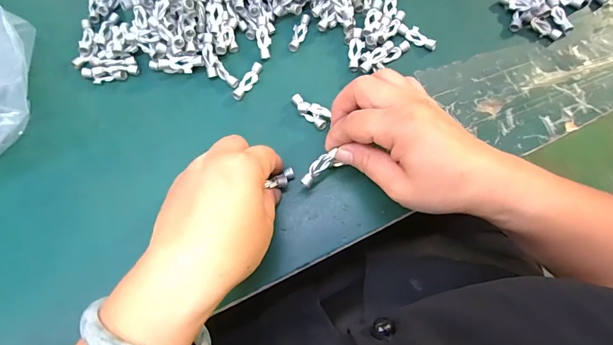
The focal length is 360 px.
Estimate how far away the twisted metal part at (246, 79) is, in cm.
32.0
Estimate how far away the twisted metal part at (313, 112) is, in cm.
30.9
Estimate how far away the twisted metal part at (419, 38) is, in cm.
33.2
